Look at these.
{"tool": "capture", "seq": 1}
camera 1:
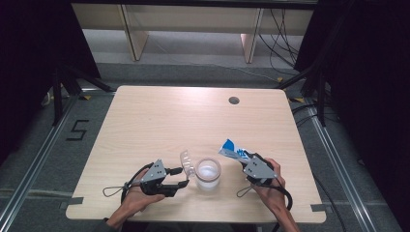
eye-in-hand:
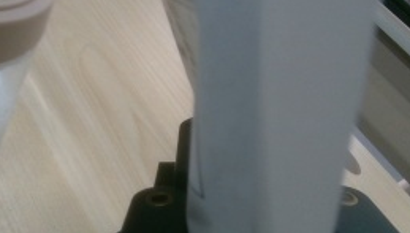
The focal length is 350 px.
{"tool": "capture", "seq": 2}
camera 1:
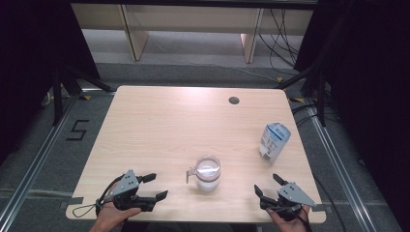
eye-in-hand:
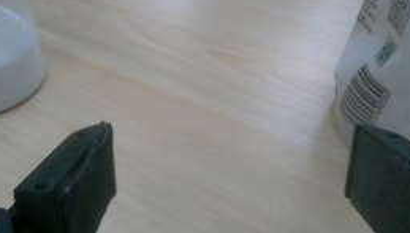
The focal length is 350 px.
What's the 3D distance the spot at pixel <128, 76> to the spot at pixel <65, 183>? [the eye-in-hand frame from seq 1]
11.3 centimeters.
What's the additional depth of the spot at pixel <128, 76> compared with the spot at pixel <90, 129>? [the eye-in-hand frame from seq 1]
5.8 centimeters.
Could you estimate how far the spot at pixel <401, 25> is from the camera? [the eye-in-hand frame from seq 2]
15.3 centimeters.
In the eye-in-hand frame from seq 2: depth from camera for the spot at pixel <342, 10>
35.5 centimeters.
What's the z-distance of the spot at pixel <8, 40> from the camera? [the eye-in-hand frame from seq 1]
9.5 centimeters.
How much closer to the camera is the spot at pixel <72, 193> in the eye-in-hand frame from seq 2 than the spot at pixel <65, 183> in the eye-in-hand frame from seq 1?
10.6 centimeters.
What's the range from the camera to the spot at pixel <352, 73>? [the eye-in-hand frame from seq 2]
18.7 centimeters.
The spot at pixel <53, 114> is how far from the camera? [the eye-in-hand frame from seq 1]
19.8 centimeters.
